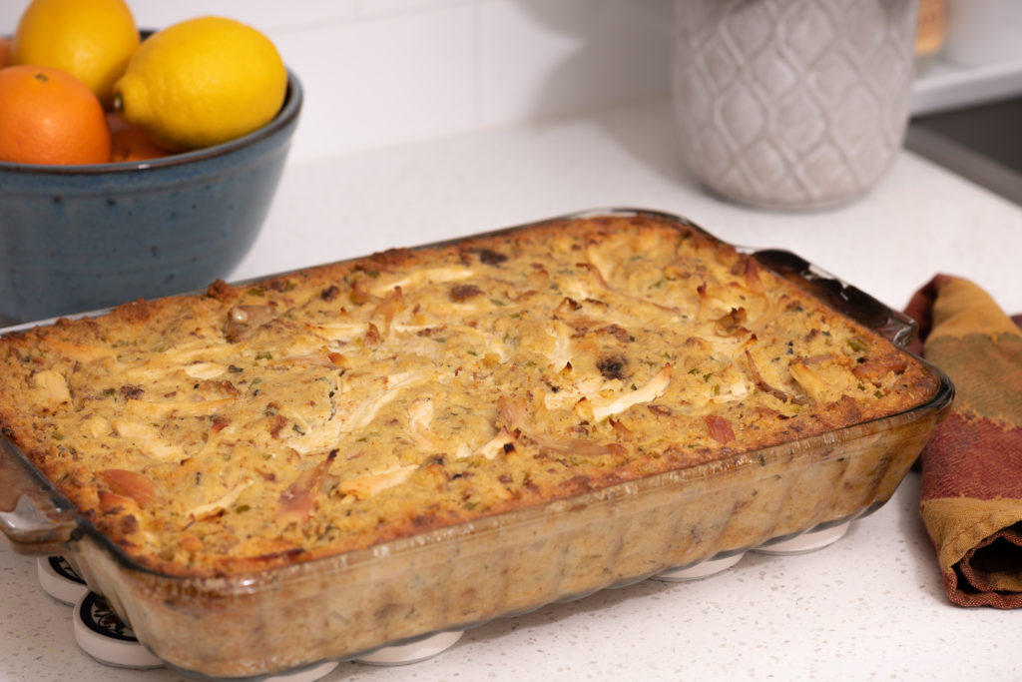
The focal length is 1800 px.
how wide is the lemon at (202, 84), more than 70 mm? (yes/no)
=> no
